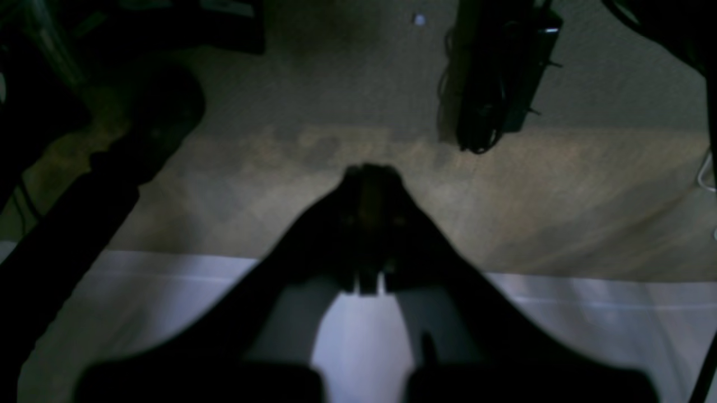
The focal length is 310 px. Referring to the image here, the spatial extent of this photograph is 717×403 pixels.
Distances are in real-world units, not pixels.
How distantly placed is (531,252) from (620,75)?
363 mm

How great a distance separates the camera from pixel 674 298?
697 mm

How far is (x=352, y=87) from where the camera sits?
0.425m

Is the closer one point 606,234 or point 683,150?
point 683,150

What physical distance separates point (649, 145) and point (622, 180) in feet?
0.214

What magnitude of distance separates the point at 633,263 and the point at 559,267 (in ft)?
0.456

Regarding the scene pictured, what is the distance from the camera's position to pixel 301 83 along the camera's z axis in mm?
429

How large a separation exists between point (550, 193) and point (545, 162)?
71 mm

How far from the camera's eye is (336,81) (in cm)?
42.0

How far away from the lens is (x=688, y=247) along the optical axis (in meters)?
0.572

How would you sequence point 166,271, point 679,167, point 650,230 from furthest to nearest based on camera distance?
point 166,271 > point 650,230 > point 679,167

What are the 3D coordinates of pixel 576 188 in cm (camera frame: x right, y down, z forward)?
(35.6, -2.7, 50.8)

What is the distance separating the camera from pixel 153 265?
66.9cm

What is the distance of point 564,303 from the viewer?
669 millimetres

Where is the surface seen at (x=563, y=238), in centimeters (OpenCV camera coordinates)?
(38.9, 6.5, 59.1)

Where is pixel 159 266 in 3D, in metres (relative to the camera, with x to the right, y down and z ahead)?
(-0.454, 0.136, 0.671)

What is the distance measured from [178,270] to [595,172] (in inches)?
32.52

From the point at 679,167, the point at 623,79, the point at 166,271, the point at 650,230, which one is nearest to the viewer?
the point at 623,79

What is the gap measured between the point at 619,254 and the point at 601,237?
0.255 feet

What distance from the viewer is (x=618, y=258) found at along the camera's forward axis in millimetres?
615

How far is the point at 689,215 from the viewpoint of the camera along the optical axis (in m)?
0.519

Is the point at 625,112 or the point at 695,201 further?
the point at 695,201
